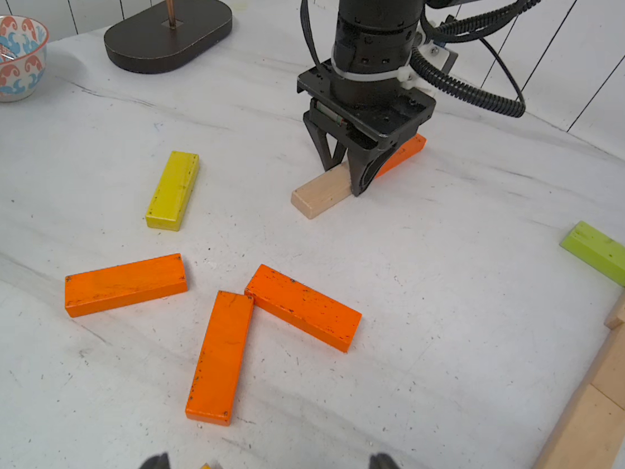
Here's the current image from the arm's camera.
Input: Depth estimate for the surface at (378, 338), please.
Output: I'd estimate 29.8cm.
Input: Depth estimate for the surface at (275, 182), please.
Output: I'd estimate 39.2cm.
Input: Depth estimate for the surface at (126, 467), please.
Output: I'd estimate 20.9cm.
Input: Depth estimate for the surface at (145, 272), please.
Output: I'd estimate 28.2cm.
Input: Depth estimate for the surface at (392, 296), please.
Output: I'd estimate 32.7cm.
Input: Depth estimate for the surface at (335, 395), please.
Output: I'd estimate 26.3cm.
